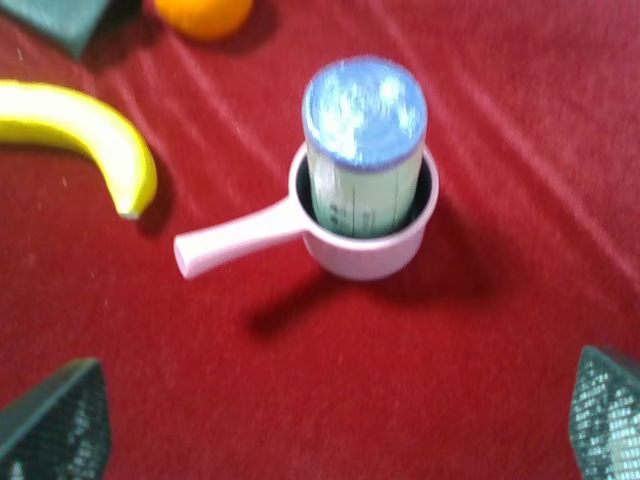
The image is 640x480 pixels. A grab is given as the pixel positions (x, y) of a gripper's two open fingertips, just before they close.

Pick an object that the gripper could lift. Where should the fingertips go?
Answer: [[280, 160], [446, 138]]

